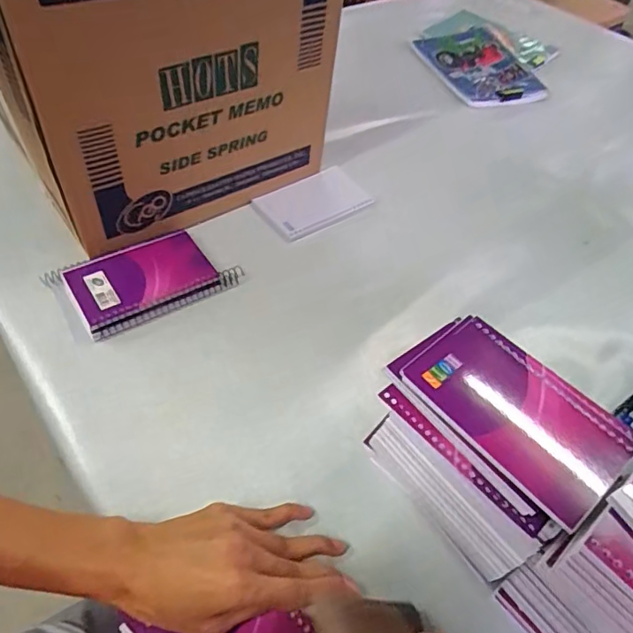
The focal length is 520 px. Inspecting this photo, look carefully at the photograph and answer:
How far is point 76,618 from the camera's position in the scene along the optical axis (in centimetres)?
51.1

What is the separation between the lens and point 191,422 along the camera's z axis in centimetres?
44.3

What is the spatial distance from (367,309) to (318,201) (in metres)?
0.167

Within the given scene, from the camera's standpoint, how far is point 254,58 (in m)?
0.505

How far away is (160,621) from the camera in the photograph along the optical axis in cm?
31.4

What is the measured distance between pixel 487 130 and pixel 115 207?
0.582 meters

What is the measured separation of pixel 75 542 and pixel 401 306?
14.73 inches

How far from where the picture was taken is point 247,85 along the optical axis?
0.517 metres

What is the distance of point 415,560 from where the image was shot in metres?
0.384

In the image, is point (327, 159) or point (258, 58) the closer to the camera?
point (258, 58)

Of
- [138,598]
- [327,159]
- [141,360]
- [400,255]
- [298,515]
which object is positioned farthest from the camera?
[327,159]

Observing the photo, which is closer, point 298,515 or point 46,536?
point 46,536

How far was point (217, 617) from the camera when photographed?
1.031ft

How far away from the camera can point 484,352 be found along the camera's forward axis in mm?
364

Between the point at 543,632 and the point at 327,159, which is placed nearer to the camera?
the point at 543,632

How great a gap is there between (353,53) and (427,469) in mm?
887

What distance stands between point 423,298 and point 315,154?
230 mm

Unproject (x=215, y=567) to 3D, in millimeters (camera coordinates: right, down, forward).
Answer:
(-61, 150, 311)

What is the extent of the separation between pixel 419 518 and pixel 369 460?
59mm

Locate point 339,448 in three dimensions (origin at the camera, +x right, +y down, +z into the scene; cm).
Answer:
(1.9, 11.1, 43.7)

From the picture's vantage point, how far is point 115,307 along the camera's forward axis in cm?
48.4

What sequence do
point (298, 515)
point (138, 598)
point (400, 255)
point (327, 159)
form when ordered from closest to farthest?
point (138, 598)
point (298, 515)
point (400, 255)
point (327, 159)

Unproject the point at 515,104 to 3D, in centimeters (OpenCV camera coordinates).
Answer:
(33.2, -35.3, 86.4)
